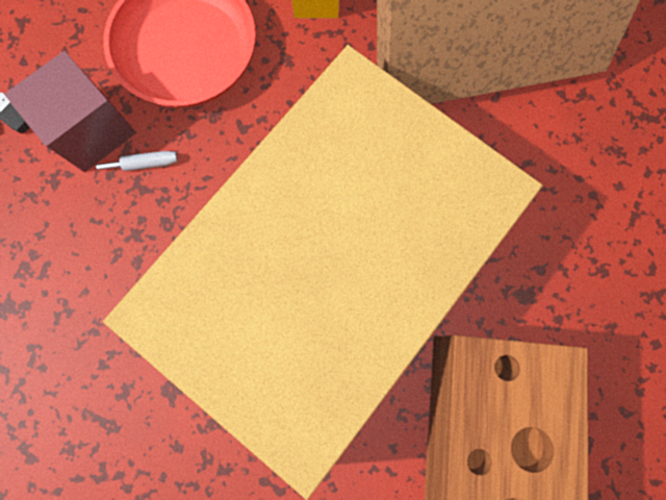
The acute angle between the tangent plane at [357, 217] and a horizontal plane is 0°.
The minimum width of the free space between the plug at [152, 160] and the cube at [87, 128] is 0.4 centimetres.
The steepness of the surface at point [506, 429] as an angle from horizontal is 0°.
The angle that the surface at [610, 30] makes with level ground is 67°.
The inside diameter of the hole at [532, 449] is 2.3 centimetres.
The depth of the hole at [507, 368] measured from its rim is 2.7 centimetres.
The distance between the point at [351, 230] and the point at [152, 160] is 15.9 centimetres.
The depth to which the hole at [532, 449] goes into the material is 1.3 centimetres.
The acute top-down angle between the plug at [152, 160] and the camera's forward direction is 81°.
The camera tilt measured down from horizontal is 79°.
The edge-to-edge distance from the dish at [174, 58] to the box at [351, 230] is 6.2 centimetres.
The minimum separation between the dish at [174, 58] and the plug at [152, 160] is 3.0 centimetres.
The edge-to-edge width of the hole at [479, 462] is 1.3 centimetres.
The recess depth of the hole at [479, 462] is 1.4 centimetres.
